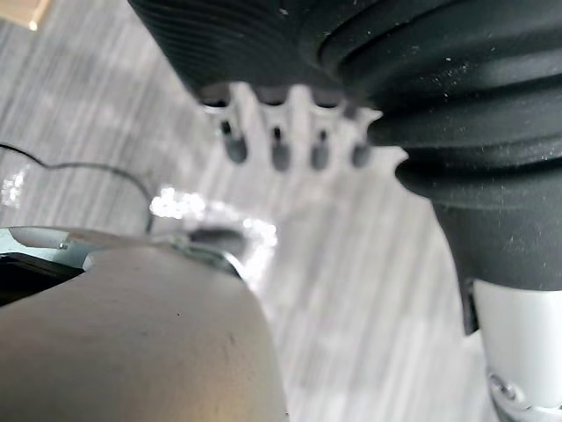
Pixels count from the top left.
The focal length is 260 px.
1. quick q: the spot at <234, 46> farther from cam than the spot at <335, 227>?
No.
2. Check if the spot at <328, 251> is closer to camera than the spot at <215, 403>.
No.
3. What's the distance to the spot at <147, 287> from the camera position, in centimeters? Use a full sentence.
The spot at <147, 287> sits 14.0 cm from the camera.
